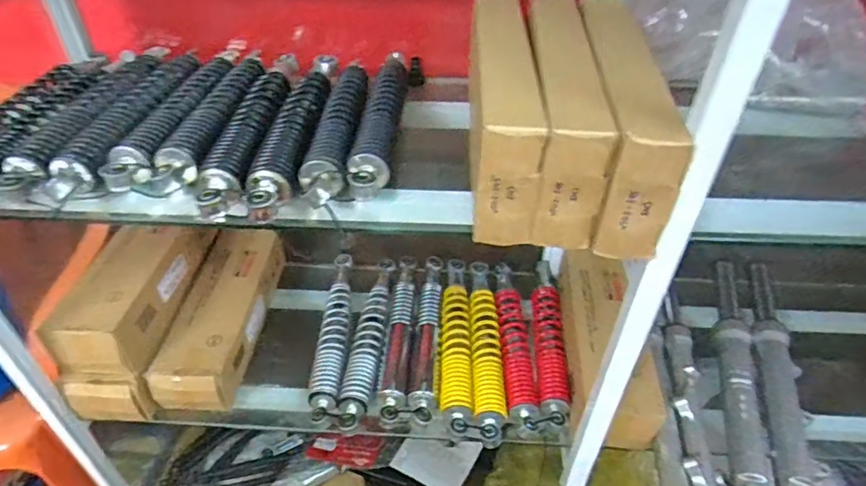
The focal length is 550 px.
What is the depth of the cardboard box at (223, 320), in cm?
88.0
